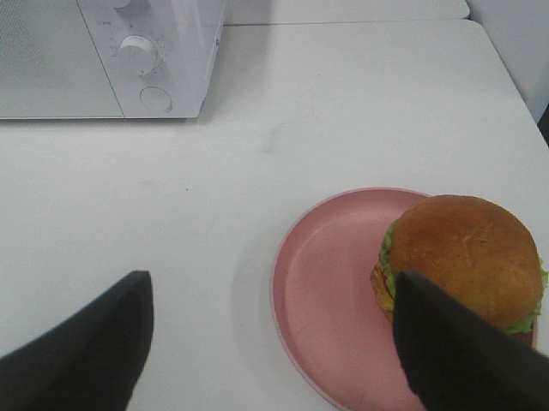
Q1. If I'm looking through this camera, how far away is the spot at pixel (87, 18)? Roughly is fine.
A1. 43 cm

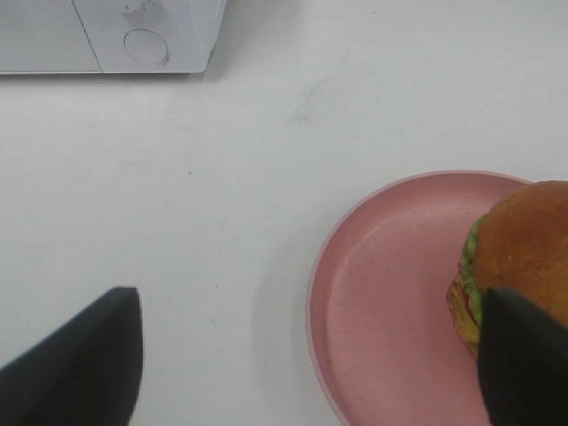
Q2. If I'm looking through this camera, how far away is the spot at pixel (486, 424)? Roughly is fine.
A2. 33 cm

